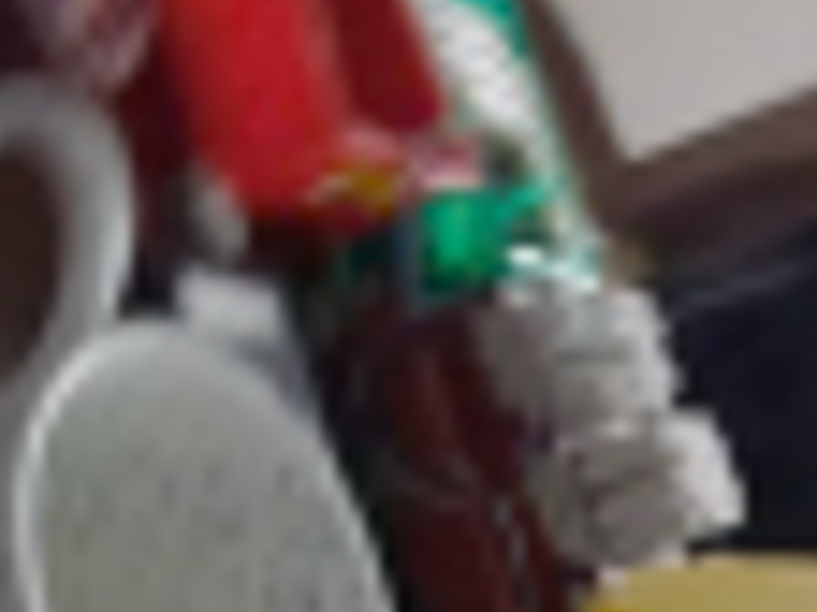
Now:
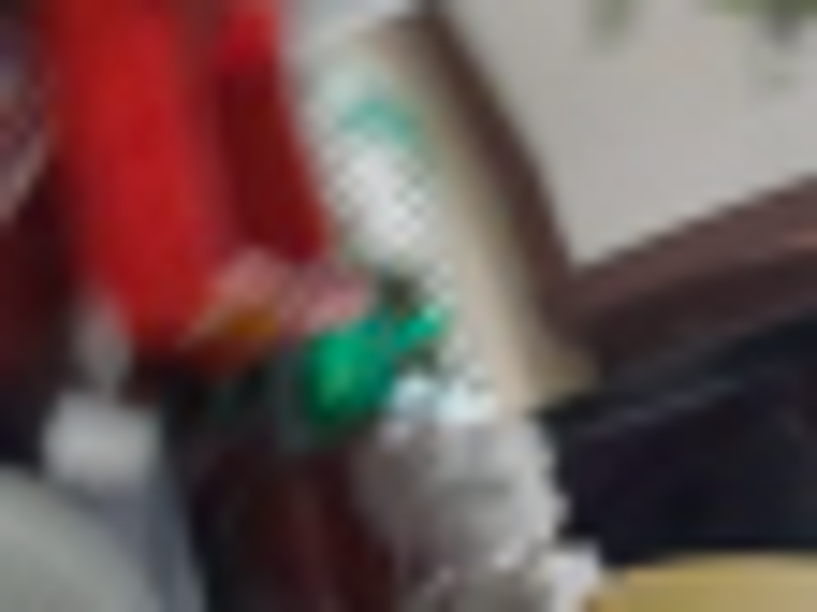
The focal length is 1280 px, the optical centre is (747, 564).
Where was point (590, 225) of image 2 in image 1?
[641, 122]
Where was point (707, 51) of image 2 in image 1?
out of view
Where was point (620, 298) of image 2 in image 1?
[672, 193]
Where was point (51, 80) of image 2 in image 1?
out of view
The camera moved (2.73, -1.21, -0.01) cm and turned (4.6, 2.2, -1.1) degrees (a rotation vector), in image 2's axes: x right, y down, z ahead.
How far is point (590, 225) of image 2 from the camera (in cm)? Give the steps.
In image 1: (641, 122)
Lens distortion: too large to triangulate
Depth by eye ≈ 339.8 cm
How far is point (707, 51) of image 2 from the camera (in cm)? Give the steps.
In image 1: out of view, so can't triangulate
Depth by eye ≈ 329.3 cm
